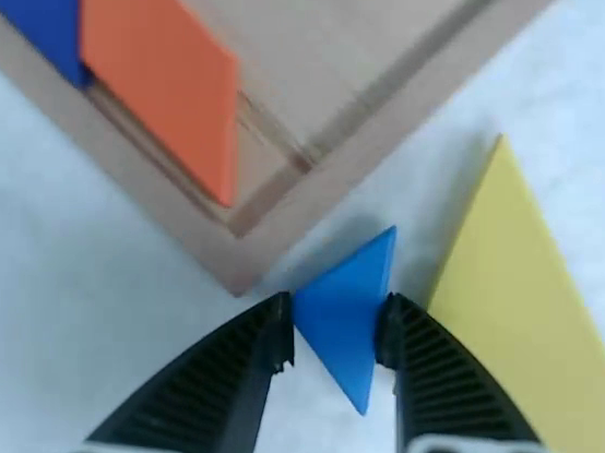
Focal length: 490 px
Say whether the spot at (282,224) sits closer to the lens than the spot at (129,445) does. No.
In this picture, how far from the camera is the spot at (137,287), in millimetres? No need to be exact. Approximately 138 millimetres.
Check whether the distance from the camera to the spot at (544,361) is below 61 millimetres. No.
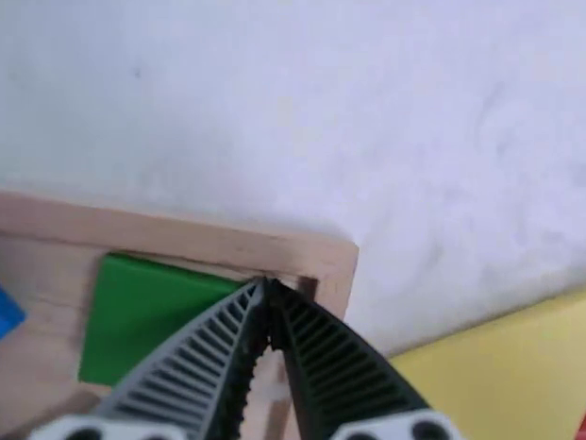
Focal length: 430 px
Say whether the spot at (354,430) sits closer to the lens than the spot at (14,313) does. Yes.
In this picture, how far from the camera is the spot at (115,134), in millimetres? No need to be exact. Approximately 107 millimetres.
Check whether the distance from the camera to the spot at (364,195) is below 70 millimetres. No.
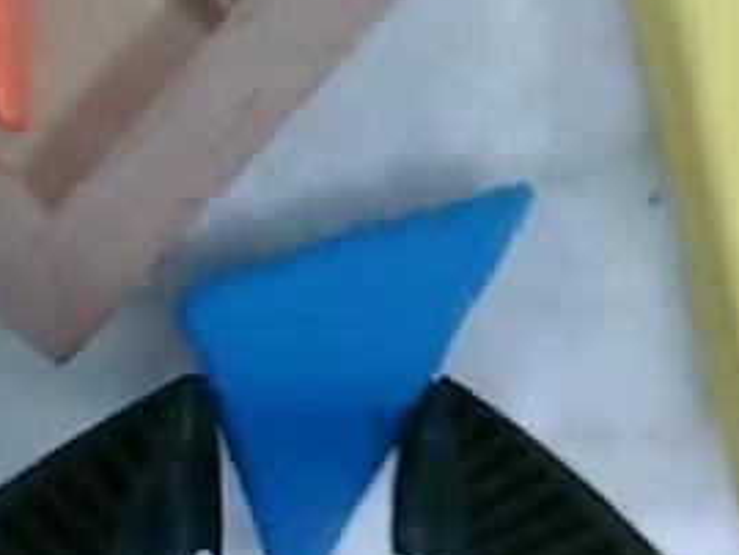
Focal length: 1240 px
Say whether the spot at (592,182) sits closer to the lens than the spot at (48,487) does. No.
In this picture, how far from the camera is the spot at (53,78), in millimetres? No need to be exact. Approximately 123 millimetres.
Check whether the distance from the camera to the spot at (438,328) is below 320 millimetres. Yes.
